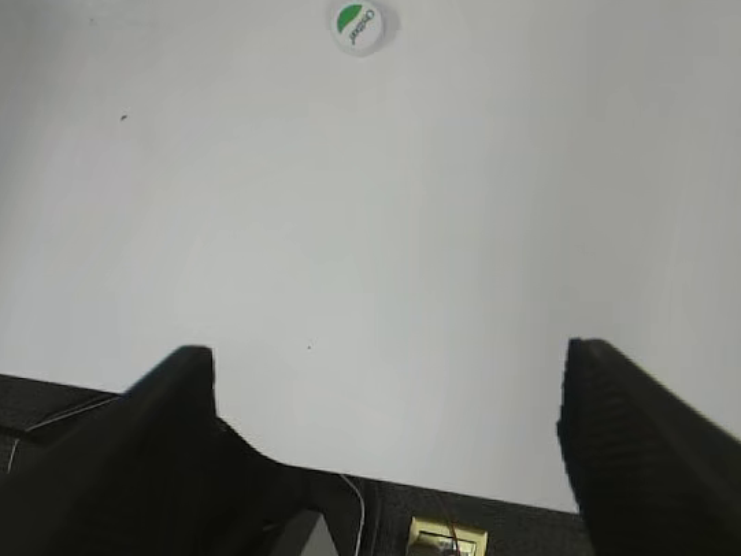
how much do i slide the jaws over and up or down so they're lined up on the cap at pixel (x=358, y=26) 0.013 metres to the left and 0.031 metres up should do it.
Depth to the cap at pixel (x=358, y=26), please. 0.395 metres, roughly.
